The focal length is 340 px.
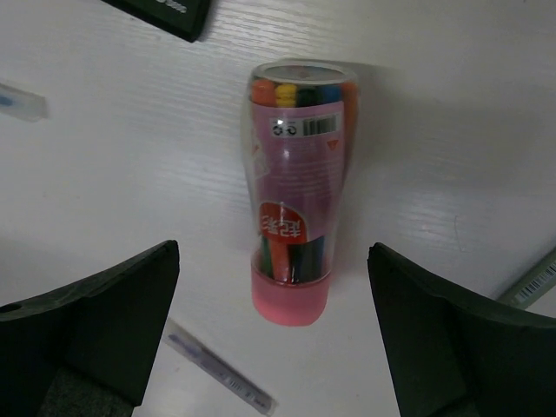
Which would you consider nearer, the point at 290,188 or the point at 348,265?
the point at 290,188

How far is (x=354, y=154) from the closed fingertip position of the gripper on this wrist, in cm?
6.2

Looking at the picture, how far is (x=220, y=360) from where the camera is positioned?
263 mm

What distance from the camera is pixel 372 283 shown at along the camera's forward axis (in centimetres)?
14.2

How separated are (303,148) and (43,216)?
0.651ft

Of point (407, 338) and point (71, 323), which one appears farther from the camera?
point (407, 338)

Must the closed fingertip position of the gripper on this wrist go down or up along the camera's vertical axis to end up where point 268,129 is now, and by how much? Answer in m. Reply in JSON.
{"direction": "up", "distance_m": 0.046}

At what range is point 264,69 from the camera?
133 mm

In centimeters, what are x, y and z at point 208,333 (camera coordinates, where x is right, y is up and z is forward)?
(-5.6, -9.3, 25.0)

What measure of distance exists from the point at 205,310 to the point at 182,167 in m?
0.11

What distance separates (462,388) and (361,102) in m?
0.12

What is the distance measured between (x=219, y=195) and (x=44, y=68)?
0.363 feet

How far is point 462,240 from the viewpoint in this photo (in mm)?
178

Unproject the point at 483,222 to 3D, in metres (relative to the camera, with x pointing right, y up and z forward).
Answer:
(0.100, -0.009, 0.171)

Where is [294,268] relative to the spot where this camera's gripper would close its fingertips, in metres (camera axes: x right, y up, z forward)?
(0.010, -0.009, 0.006)

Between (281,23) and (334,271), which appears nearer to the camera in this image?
(281,23)

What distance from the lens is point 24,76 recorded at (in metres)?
0.18

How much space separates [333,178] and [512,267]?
12.0cm

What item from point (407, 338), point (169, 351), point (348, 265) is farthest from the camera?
point (169, 351)

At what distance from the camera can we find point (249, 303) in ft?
0.75

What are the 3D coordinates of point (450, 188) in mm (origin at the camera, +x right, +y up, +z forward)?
(81, 8, 166)

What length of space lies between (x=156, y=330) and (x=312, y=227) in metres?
0.07

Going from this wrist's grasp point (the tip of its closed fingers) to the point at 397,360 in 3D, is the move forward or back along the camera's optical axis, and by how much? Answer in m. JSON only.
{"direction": "back", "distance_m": 0.040}

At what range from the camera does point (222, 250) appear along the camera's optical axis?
0.689ft

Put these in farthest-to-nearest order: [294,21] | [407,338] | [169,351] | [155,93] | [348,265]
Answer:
[169,351], [348,265], [155,93], [294,21], [407,338]

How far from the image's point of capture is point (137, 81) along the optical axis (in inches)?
6.65

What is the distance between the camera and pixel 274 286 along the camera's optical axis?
162 mm
